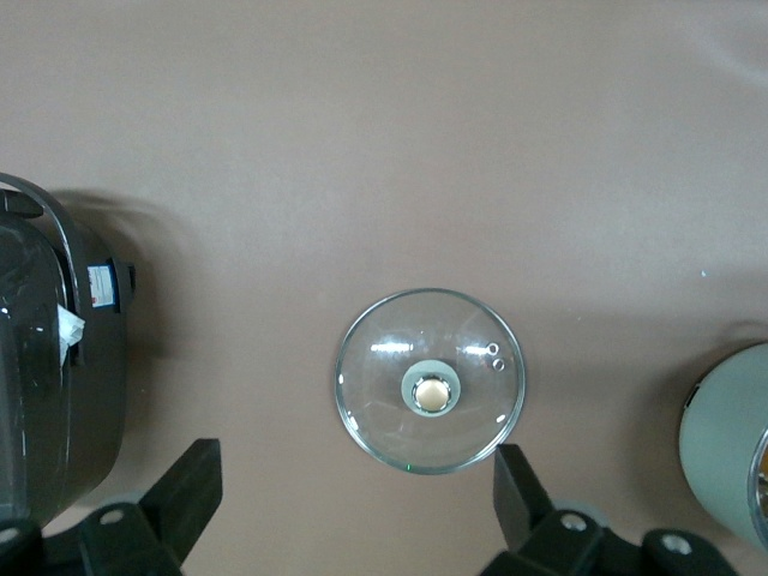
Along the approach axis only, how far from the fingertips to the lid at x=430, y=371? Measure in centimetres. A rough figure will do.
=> approximately 38 centimetres
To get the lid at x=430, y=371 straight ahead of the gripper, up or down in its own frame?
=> down
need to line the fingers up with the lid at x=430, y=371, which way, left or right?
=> right
